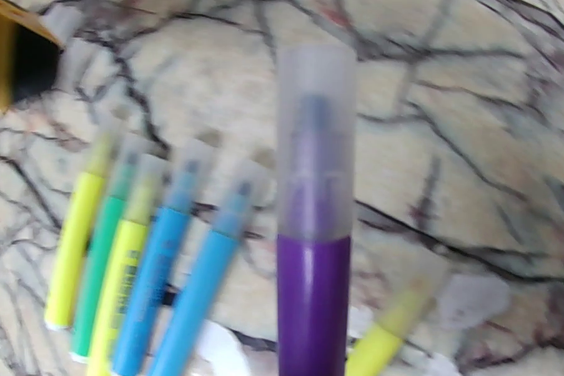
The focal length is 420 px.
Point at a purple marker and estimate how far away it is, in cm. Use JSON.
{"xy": [315, 74], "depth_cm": 7.5}
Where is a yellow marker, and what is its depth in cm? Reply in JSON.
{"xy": [131, 232], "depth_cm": 19.3}
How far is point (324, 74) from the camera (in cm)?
7.5
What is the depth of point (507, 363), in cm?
14.7
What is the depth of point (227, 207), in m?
0.186
